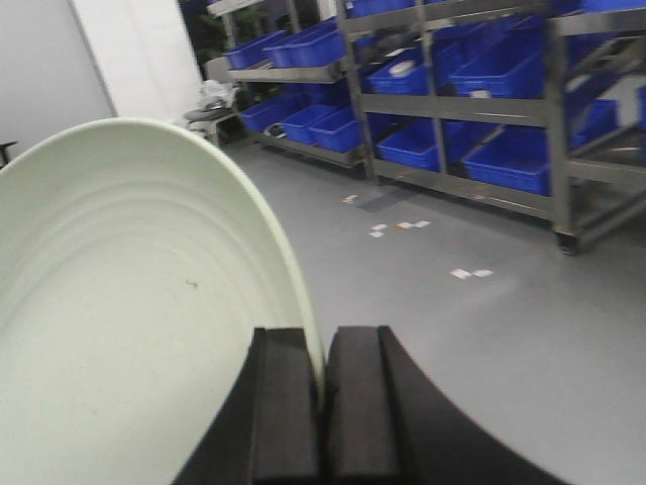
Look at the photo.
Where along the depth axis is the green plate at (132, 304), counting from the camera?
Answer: 164 mm.
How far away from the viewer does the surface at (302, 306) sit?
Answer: 116 mm.
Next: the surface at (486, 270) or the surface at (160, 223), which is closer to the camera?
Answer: The surface at (160, 223).
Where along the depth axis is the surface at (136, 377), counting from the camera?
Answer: 162 mm.
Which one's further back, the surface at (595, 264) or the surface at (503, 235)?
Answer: The surface at (503, 235).
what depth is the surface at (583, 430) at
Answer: 1284 mm.
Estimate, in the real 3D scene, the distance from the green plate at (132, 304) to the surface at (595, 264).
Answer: 2043 mm.
